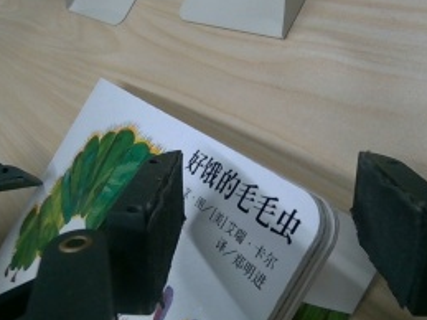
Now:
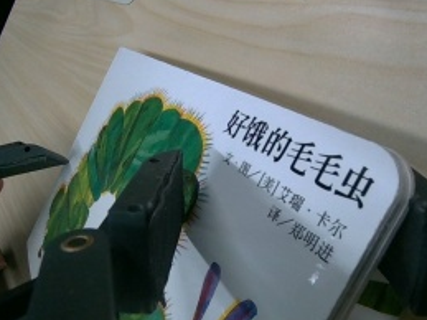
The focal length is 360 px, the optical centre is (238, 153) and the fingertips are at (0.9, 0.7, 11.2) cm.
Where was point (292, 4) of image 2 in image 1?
[273, 44]
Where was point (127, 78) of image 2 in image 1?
[108, 104]
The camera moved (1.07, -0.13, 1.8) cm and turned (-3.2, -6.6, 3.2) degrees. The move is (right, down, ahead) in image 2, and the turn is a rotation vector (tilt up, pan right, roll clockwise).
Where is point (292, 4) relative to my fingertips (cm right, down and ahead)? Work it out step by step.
In image 1: (273, 44)
Lens distortion: small
With the camera's turn undone = (273, 44) rotated by (3.2, 6.6, -3.2) degrees = (310, 16)
Disparity in x = 310 - 292 = 18 px
Pixels from centre = 310 - 238 = 72 px
Depth = (focal length × move right - pixels from centre × move ahead) / disparity = (360 × 1.07 - 72 × 1.8) / 18 = (385.2 - 129.6) / 18 = 255.6 / 18 = 14.2 cm
Right of the camera = (x - centre x) × depth / focal length = (292 - 238) × 14.2 / 360 = 2.1 cm
Down from the camera = (y - centre y) × depth / focal length = (4 - 153) × 14.2 / 360 = -5.9 cm
Offset = (right, down, depth) - fingertips = (2.1, -5.9, 14.2) - (0.9, 0.7, 11.2) = (1.2, -6.6, 3.0) cm
Between the fingers? no
